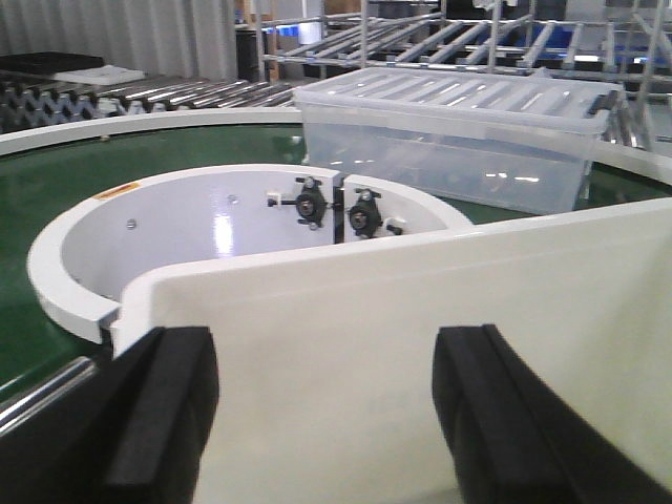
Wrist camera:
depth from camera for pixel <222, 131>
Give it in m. ~1.459m
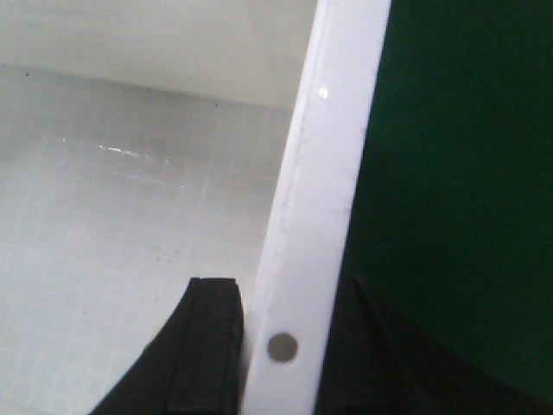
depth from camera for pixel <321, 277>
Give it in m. ~0.094m
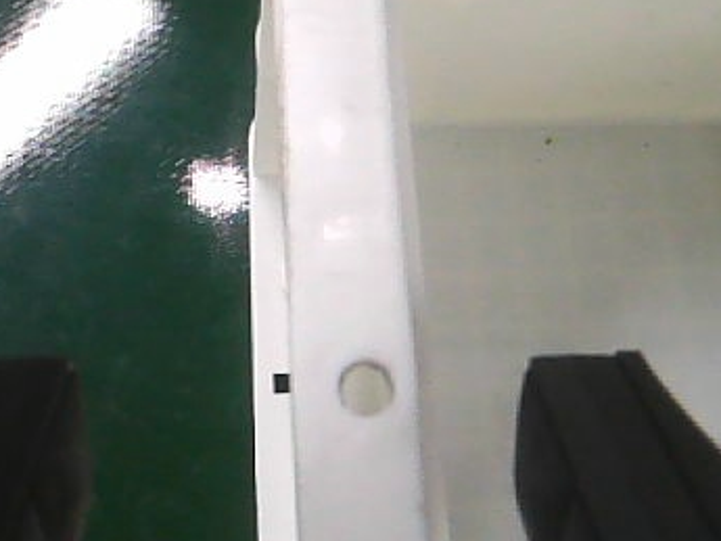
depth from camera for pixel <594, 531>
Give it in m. ~0.087m
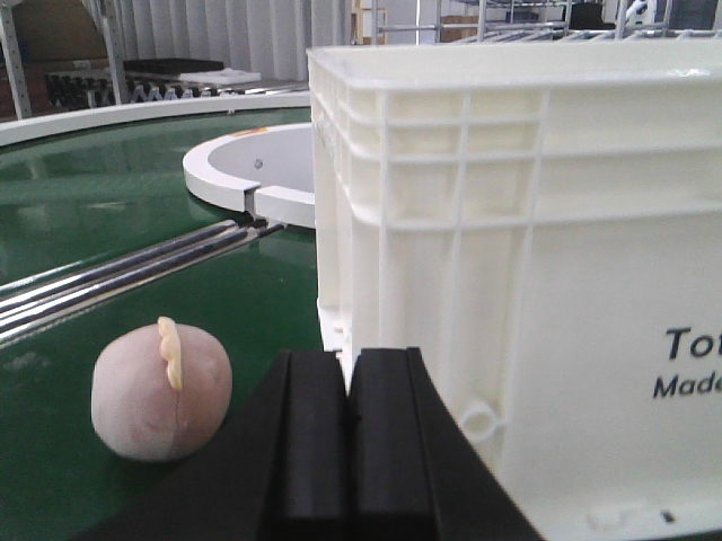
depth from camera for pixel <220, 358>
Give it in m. ~0.346m
